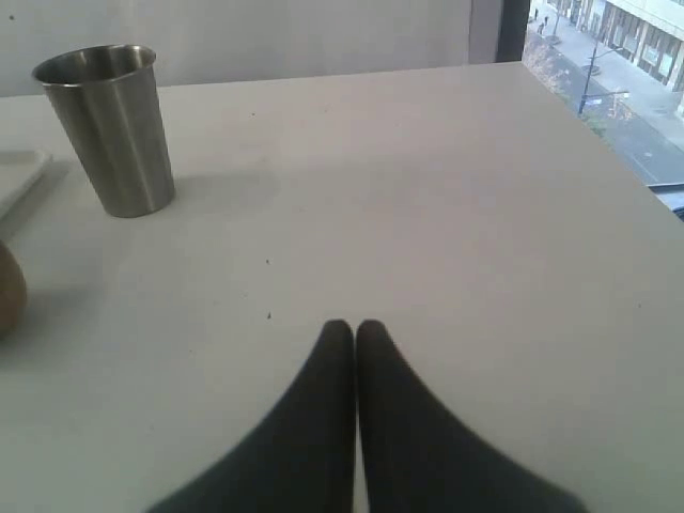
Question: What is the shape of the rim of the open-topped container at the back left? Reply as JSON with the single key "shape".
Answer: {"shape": "round"}

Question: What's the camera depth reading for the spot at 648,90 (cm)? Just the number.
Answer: 173.3

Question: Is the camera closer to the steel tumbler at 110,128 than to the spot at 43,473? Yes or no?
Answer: no

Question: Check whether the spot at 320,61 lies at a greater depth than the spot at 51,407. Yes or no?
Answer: yes

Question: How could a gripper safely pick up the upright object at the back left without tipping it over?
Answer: Grip both sides and lift straight up.

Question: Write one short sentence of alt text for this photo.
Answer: A gripper reaches over a mostly empty pale table with a metal cup at the left and a street visible at the top right.

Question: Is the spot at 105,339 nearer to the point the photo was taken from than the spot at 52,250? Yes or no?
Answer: yes

